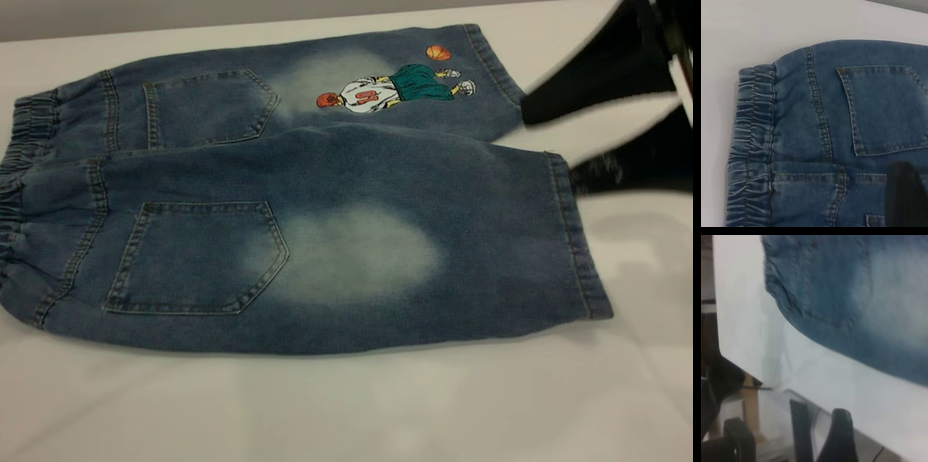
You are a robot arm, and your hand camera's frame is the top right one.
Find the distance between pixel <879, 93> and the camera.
46.0cm
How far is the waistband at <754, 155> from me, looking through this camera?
36.9cm
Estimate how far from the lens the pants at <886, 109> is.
45.2cm
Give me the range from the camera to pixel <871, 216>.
37.9cm
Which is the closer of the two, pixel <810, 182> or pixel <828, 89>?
pixel <810, 182>
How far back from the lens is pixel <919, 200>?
9.7cm
